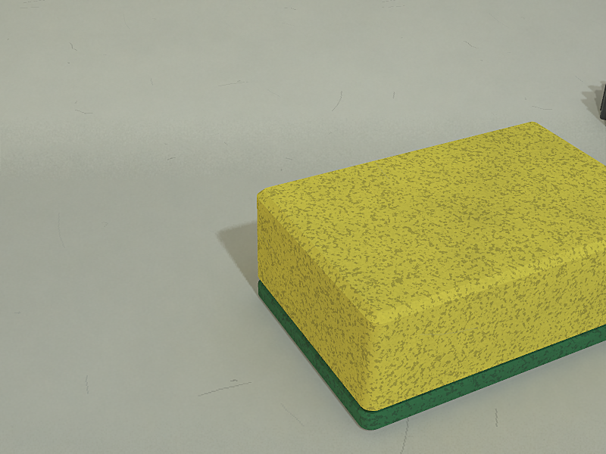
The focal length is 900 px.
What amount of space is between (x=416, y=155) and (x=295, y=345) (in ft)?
0.233

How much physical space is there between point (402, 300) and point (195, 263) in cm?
9.9

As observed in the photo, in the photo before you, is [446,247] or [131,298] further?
[131,298]

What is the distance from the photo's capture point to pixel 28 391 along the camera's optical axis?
0.247 m

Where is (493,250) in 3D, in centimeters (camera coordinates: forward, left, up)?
(23.9, -5.1, -0.6)

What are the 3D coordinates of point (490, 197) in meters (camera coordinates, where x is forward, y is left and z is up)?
(0.261, -0.055, 0.009)

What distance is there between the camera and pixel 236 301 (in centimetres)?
28.2

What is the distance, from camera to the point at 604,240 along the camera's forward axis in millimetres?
244

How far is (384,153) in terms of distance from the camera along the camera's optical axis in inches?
14.33

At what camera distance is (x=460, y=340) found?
0.765ft

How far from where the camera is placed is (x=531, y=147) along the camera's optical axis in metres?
0.287

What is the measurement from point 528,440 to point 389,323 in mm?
53

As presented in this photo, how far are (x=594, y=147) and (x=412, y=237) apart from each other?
16.1cm

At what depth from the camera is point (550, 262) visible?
0.775 feet

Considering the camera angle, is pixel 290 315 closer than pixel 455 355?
No

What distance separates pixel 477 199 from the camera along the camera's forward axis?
260 mm

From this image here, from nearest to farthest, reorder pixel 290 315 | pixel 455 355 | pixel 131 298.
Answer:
pixel 455 355 → pixel 290 315 → pixel 131 298

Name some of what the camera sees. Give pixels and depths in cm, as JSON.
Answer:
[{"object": "sponge", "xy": [438, 268], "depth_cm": 23.2}]
